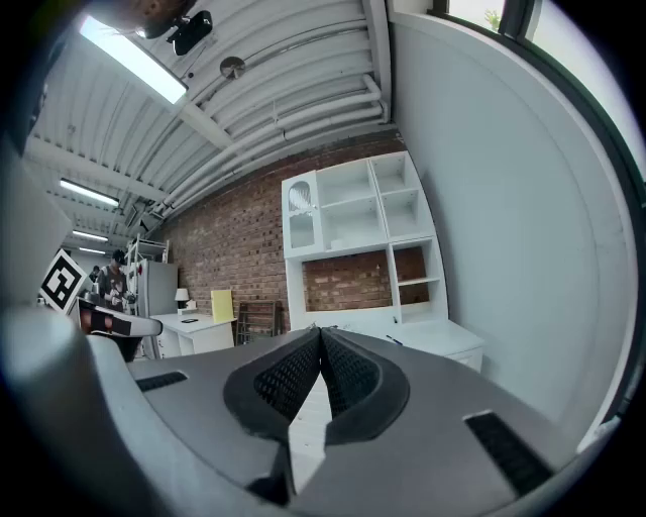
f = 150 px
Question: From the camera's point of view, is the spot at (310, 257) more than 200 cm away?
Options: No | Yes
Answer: No

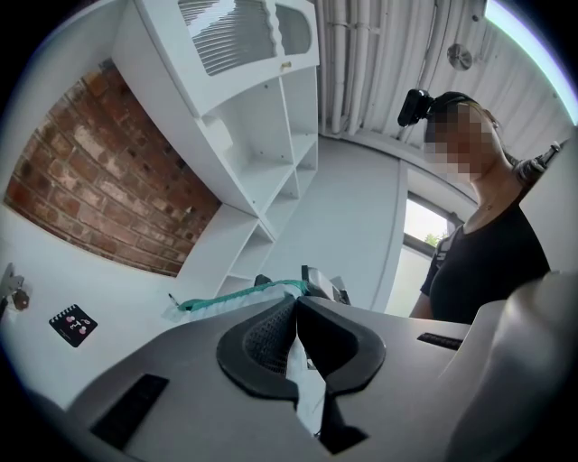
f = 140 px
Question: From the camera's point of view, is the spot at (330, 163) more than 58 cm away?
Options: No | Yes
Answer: Yes

